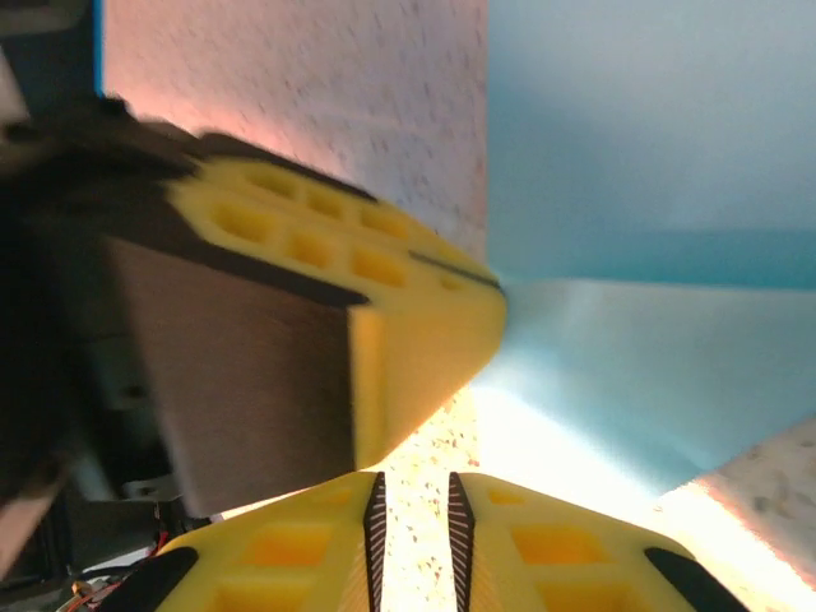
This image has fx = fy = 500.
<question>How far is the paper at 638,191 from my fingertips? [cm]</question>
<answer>8 cm</answer>
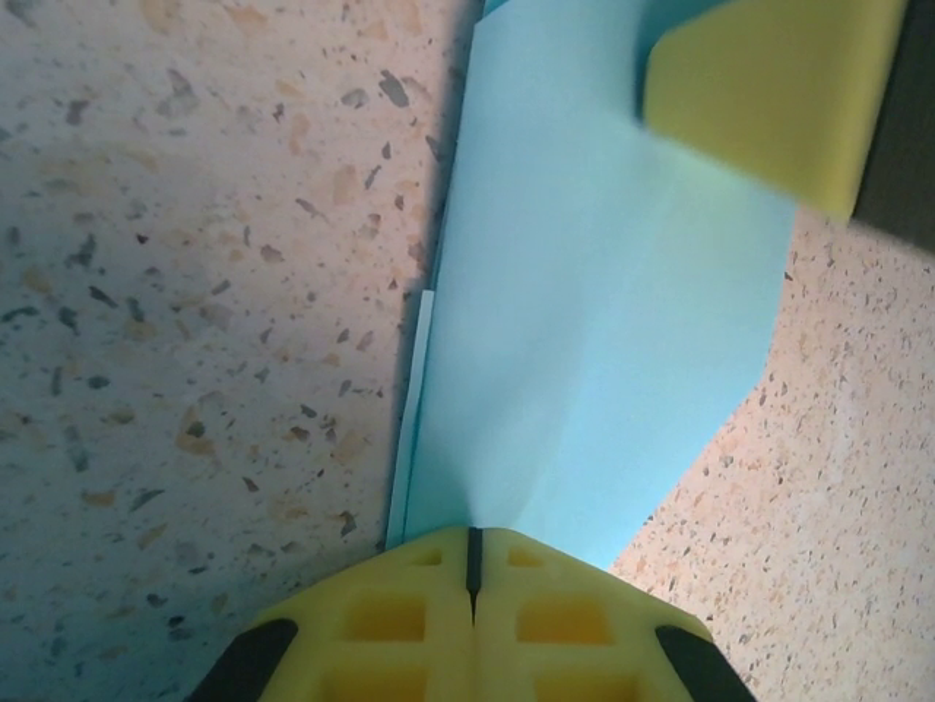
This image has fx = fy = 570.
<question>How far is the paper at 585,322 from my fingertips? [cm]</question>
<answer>4 cm</answer>
